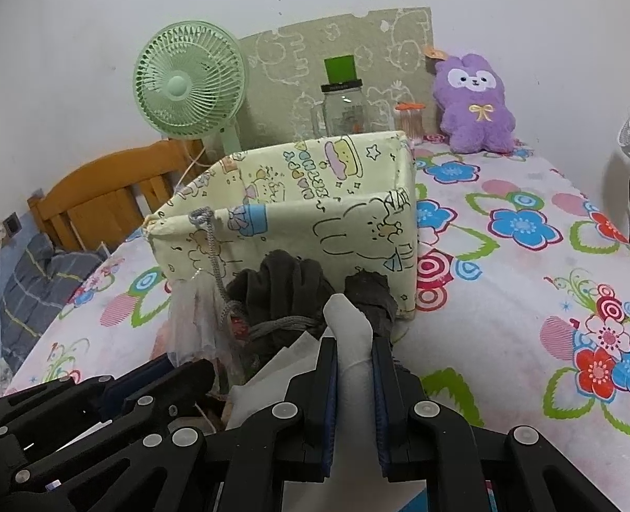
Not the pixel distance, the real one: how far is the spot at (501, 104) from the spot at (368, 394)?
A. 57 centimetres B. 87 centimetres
A. 57 centimetres
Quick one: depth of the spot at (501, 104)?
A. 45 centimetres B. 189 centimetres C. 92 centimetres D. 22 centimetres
A. 45 centimetres
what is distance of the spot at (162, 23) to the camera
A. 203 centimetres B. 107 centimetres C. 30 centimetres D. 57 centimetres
D. 57 centimetres
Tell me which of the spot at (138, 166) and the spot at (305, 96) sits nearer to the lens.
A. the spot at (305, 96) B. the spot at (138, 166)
A. the spot at (305, 96)
